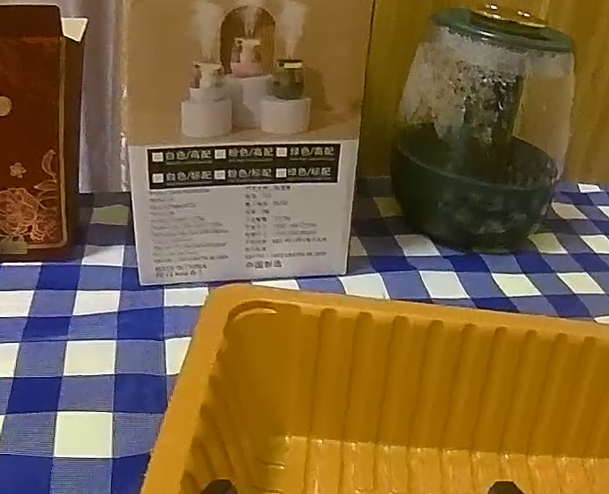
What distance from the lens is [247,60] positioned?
0.35m

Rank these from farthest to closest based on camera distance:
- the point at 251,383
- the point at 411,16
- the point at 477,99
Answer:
the point at 411,16 > the point at 477,99 > the point at 251,383

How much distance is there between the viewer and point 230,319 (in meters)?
0.28

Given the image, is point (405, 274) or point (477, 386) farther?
point (405, 274)

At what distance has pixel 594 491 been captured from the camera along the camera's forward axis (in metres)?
0.28

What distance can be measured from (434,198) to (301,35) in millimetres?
165

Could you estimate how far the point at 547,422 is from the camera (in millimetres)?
294

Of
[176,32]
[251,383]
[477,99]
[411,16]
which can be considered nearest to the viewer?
[251,383]

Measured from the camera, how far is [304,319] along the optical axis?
11.34 inches

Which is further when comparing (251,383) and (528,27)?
(528,27)

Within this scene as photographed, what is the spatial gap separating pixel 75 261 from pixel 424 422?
0.25 m

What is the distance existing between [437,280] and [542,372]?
0.502ft

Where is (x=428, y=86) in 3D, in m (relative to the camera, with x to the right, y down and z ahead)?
(0.082, -0.110, 0.439)

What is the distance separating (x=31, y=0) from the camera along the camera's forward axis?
3.852ft

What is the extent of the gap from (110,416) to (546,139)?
12.93 inches

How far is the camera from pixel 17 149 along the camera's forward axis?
376 millimetres

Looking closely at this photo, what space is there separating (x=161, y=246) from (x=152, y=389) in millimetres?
103

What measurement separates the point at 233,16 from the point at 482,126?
18.0 centimetres

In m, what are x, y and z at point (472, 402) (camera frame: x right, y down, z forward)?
(0.077, 0.071, 0.293)

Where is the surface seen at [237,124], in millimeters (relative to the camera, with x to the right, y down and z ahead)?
(-38, -69, 368)

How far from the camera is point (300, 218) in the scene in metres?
0.41

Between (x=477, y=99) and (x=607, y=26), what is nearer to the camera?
(x=477, y=99)

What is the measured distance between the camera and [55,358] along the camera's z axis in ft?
1.10
